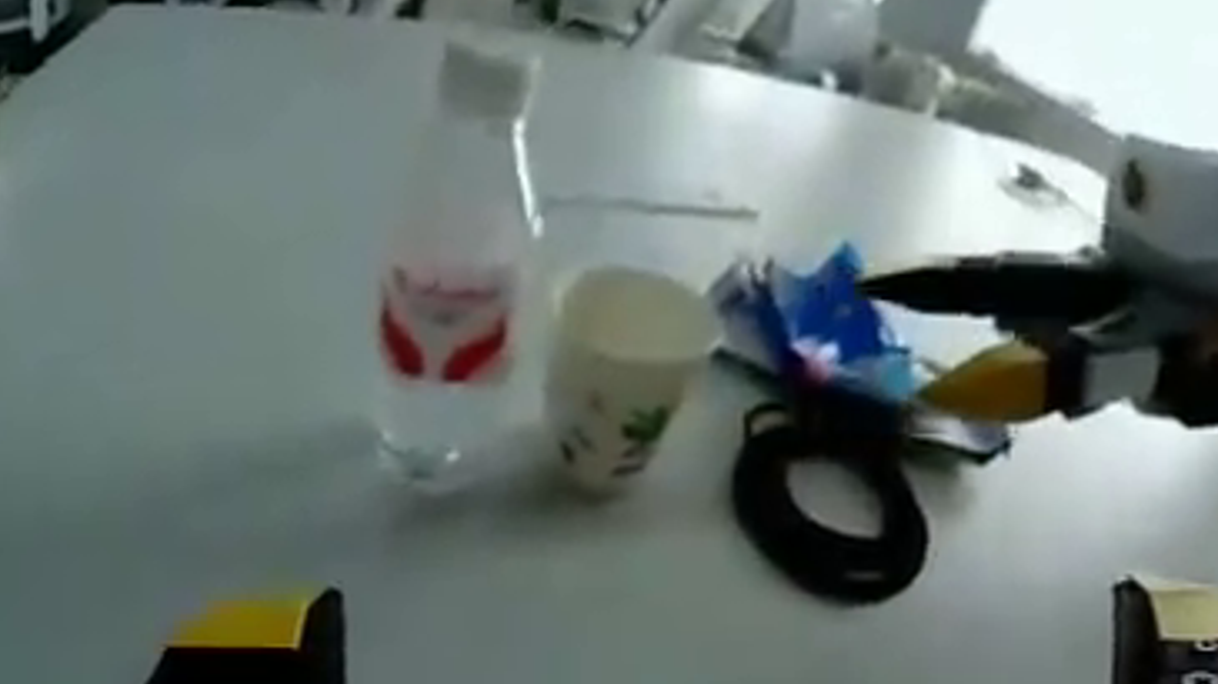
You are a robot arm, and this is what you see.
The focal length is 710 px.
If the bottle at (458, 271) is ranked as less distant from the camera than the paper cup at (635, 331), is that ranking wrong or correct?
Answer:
correct
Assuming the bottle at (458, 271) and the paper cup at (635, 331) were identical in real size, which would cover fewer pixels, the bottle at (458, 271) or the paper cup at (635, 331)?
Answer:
the paper cup
